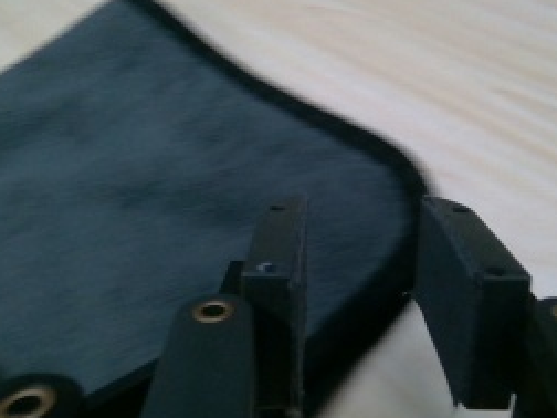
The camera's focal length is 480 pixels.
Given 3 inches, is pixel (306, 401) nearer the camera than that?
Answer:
No
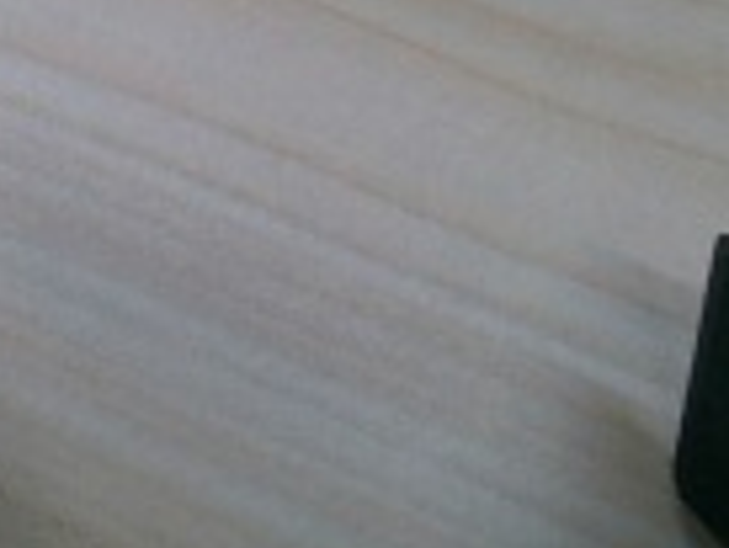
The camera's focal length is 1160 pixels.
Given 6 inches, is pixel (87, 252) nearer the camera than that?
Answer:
Yes
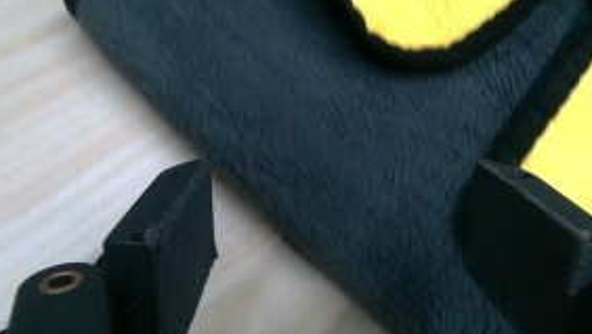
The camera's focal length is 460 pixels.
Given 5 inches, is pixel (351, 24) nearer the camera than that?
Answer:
No
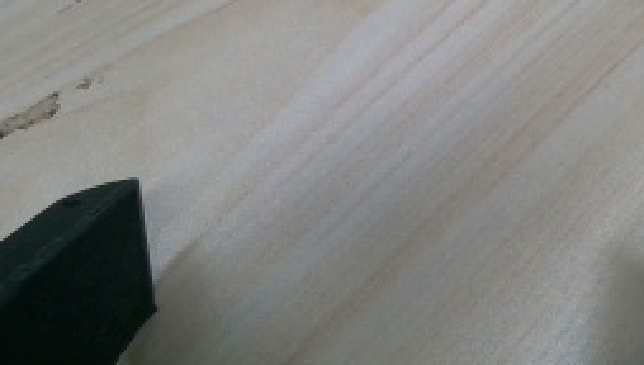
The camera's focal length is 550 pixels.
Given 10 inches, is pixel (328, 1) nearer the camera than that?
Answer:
Yes
